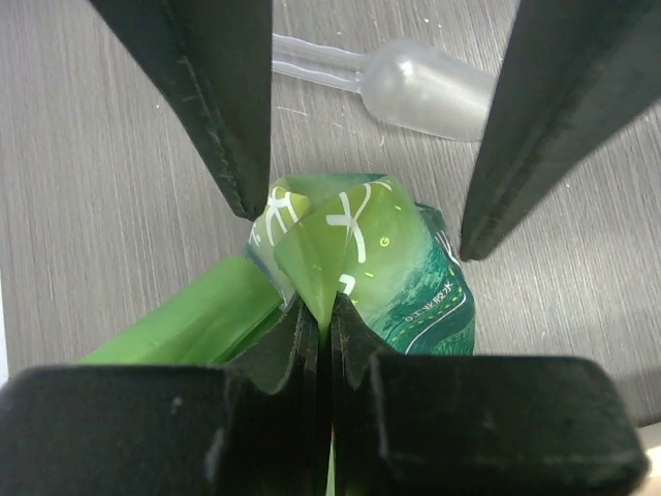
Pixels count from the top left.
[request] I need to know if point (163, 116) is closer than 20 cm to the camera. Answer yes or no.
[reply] No
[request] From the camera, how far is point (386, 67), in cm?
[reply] The depth is 29 cm.
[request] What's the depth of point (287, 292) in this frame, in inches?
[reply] It's about 5 in away.
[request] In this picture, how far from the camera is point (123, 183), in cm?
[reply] 37 cm.
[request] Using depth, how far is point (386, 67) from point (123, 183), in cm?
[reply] That's roughly 25 cm.
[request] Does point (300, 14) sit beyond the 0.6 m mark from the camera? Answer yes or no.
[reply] No
